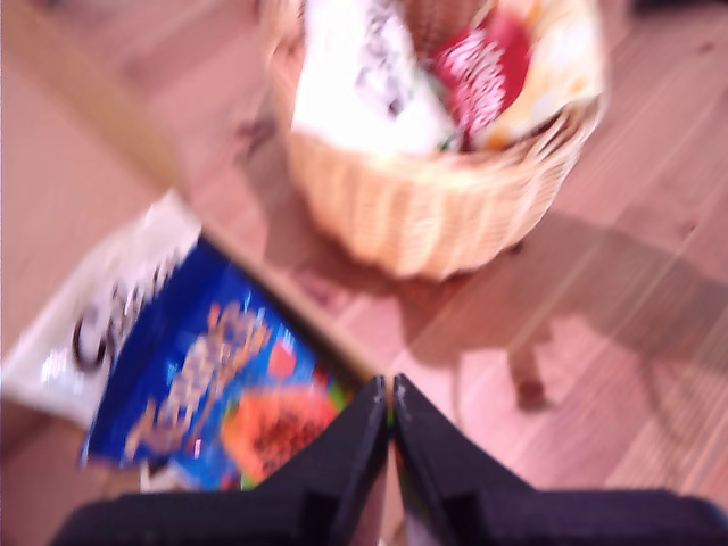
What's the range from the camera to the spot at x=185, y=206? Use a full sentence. The spot at x=185, y=206 is at a depth of 0.28 meters.
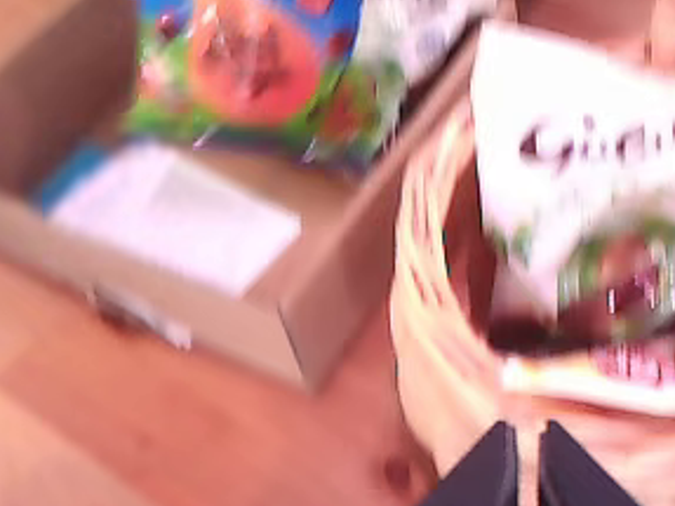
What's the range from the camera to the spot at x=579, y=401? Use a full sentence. The spot at x=579, y=401 is at a depth of 0.32 meters.
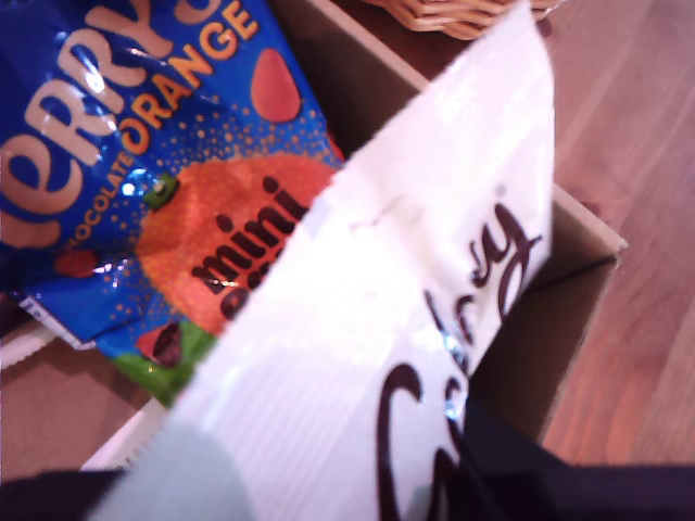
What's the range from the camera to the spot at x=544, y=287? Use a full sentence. The spot at x=544, y=287 is at a depth of 0.17 meters.
